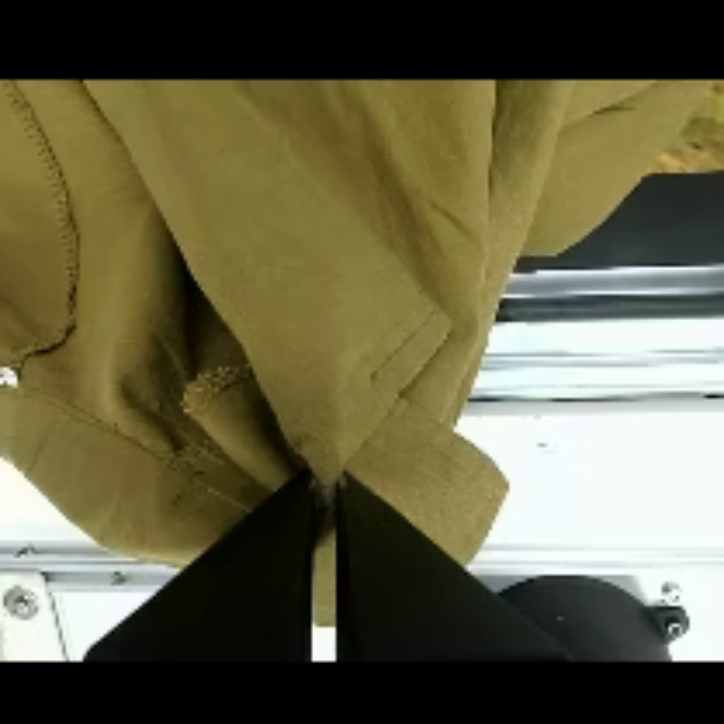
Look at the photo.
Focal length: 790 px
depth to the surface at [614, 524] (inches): 15.1
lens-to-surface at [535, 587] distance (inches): 15.0
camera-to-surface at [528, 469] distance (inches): 15.0
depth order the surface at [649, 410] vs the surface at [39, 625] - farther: surface at [39, 625]
